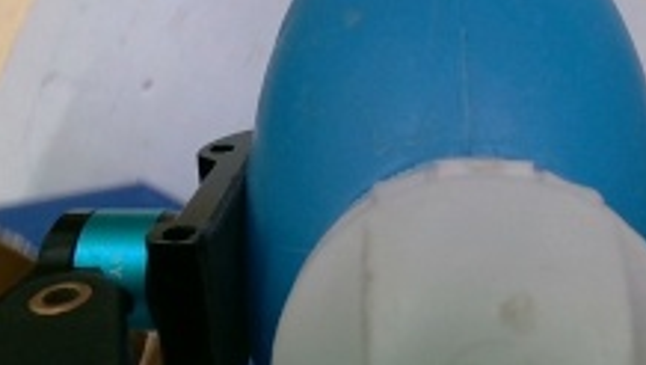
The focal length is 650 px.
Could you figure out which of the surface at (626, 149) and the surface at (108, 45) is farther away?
The surface at (108, 45)
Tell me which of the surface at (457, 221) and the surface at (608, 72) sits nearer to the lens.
The surface at (457, 221)
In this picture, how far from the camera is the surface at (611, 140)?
About 8 centimeters
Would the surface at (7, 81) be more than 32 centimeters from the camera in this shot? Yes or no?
Yes
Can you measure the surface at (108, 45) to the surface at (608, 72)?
About 39 centimeters
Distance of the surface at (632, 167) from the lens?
About 8 centimeters
